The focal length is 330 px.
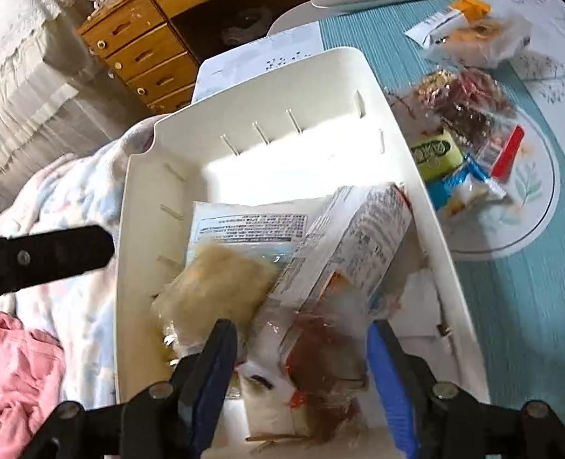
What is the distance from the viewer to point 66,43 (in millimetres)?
973

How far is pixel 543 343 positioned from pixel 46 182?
108.7 centimetres

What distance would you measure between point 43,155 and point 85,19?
0.708m

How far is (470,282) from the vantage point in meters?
0.233

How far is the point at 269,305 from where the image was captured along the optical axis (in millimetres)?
215

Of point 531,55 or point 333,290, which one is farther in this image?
point 531,55

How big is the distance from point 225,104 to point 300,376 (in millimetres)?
257

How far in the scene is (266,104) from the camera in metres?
0.317

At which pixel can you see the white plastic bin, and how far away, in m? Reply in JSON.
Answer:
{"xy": [414, 172], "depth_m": 0.196}

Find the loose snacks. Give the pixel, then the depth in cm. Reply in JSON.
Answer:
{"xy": [462, 124], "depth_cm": 27.0}

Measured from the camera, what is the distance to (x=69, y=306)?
1.868ft

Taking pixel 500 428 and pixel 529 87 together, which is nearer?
pixel 500 428

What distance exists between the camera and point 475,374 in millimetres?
138

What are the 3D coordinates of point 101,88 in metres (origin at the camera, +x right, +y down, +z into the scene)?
(-0.788, -0.610, 1.176)

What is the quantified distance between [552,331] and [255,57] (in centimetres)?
50.4

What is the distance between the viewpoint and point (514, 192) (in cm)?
24.5

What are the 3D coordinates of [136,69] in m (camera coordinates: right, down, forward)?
(-0.603, -0.655, 1.144)

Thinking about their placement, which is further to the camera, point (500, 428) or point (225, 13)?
point (225, 13)

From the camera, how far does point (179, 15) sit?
3.343 feet
